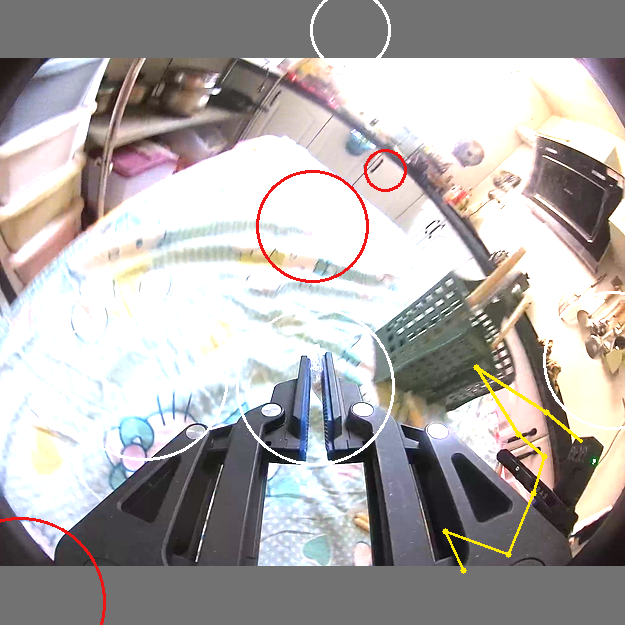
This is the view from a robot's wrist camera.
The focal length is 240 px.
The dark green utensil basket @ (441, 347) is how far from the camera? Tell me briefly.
18.7cm.
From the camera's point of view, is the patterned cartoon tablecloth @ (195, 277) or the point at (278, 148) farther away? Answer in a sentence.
I'd go with the point at (278, 148).
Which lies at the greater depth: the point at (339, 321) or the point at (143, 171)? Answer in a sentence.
The point at (143, 171) is further away.
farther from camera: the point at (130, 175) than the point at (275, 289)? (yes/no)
yes
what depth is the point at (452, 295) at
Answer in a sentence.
It's roughly 19.7cm from the lens.
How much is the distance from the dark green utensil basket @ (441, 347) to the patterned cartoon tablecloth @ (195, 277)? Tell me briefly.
roughly 21.6cm
